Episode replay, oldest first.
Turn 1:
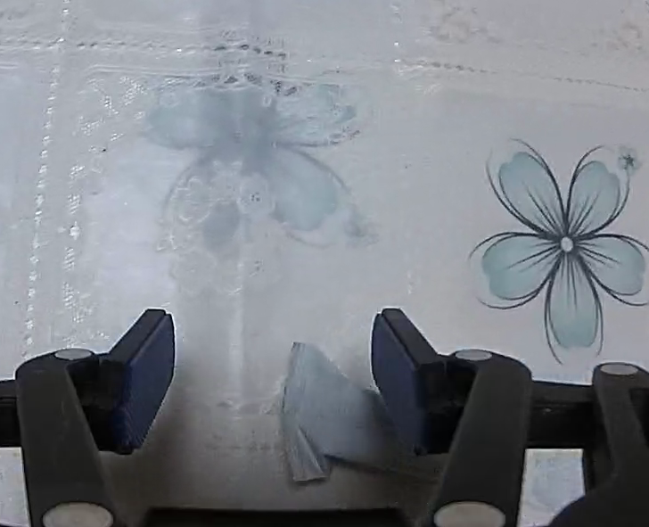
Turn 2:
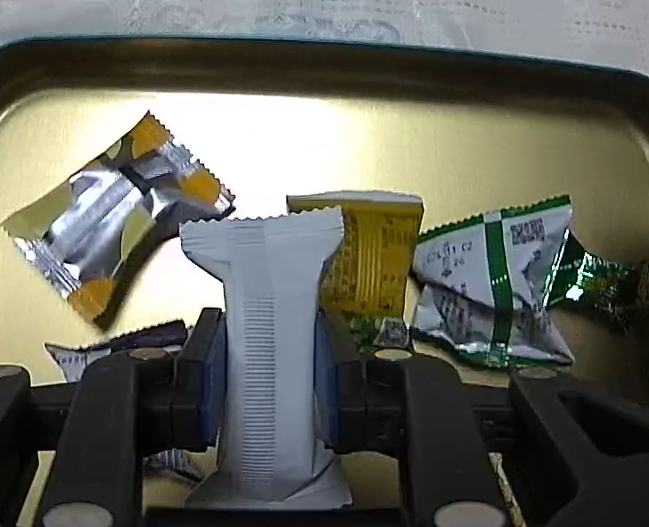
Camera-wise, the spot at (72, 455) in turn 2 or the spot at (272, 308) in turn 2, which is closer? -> spot at (72, 455) in turn 2
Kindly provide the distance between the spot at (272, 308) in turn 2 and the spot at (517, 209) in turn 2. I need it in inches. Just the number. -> 5.0
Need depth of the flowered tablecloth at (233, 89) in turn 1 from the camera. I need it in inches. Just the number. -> 8.7
